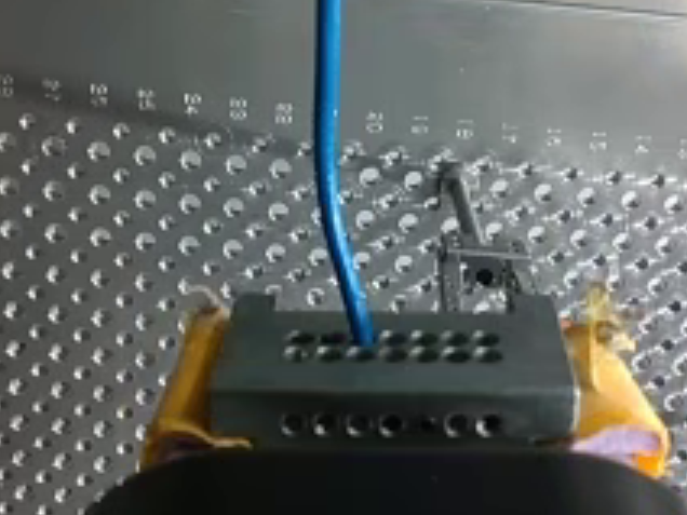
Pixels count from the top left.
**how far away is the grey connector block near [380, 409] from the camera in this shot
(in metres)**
Roughly 0.113 metres.

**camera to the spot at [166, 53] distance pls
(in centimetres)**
Roughly 42.3 centimetres.

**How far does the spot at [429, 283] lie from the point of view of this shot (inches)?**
Roughly 18.0 inches.

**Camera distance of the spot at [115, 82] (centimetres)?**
Roughly 42.8 centimetres.

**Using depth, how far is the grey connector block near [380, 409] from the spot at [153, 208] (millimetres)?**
Roughly 348 millimetres.

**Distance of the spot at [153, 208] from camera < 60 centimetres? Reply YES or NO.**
YES.

